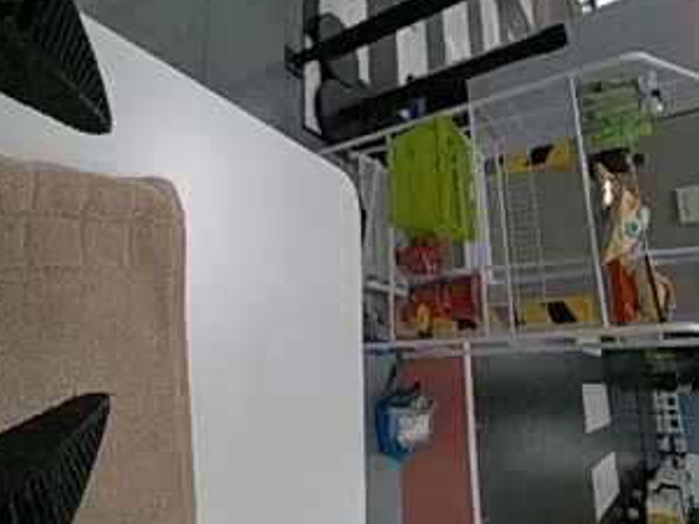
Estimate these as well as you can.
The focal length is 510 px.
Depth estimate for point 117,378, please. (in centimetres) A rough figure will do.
Looks like 28 centimetres.
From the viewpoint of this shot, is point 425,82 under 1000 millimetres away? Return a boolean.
false
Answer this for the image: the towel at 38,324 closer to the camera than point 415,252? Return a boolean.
true
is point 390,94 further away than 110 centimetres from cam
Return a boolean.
true
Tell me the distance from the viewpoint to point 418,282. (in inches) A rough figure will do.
63 inches, roughly.
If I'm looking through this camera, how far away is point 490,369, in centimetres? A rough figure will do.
342 centimetres.
